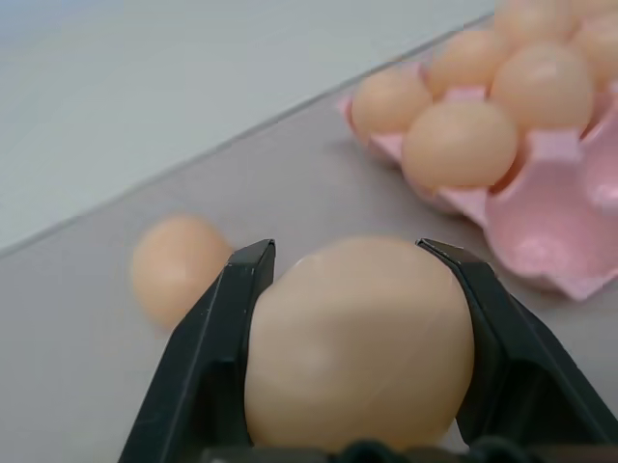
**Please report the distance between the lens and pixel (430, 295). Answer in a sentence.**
The depth of pixel (430, 295) is 2.6 inches.

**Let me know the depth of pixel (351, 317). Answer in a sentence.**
Pixel (351, 317) lies at roughly 2.5 inches from the camera.

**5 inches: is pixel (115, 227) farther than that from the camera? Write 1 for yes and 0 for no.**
1

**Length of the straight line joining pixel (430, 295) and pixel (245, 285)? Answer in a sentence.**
The vector from pixel (430, 295) to pixel (245, 285) has a length of 1.4 inches.

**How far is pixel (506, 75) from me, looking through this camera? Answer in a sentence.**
Pixel (506, 75) is at a depth of 6.4 inches.

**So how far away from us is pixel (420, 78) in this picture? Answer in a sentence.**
The depth of pixel (420, 78) is 7.7 inches.

